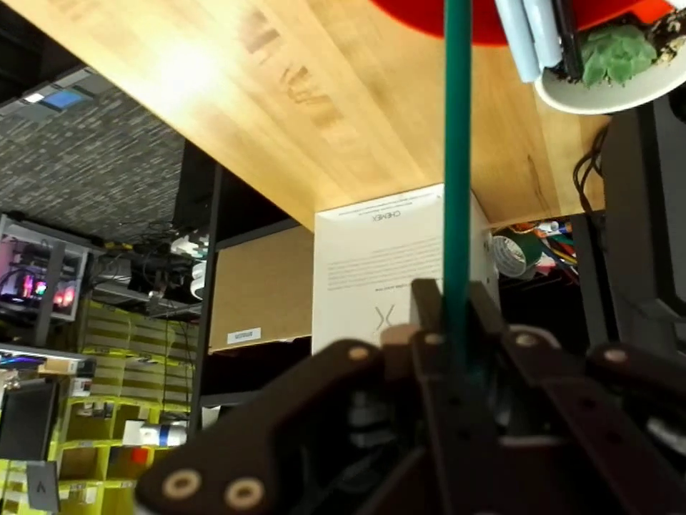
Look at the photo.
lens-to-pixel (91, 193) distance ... 9.1 ft
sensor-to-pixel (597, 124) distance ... 1.3 ft
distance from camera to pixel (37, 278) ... 10.2 ft
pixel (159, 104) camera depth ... 1.3 ft
